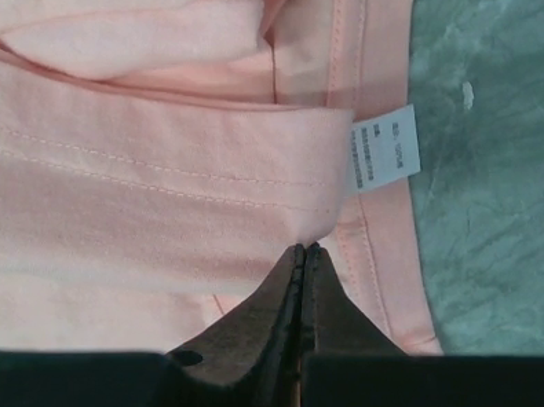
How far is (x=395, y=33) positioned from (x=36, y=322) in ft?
0.563

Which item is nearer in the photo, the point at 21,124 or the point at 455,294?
the point at 21,124

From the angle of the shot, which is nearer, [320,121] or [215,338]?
[215,338]

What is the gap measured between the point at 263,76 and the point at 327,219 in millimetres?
48

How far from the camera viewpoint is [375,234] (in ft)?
0.630

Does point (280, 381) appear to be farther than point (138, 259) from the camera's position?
No

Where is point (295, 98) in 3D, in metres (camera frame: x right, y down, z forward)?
(0.008, -0.033, 0.169)

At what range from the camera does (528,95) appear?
0.171 metres

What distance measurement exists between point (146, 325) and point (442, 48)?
0.474 feet

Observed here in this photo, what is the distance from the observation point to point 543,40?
0.164m

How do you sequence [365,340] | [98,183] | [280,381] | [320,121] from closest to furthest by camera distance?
1. [280,381]
2. [365,340]
3. [320,121]
4. [98,183]

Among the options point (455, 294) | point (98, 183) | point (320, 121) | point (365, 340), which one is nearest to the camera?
point (365, 340)

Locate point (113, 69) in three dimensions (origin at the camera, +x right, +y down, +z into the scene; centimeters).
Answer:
(-4.7, -4.0, 16.5)

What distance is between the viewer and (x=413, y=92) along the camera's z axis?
0.572 ft

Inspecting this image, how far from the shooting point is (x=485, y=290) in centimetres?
20.0

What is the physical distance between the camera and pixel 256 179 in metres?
0.162

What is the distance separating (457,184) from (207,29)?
0.324 feet

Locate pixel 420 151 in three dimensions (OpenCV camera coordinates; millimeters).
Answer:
(51, -18, 182)

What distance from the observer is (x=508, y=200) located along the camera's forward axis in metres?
0.185

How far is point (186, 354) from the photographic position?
80mm

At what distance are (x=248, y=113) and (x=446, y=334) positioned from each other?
120 mm

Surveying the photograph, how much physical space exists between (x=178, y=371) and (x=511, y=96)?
165mm

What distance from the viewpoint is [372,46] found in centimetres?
16.7
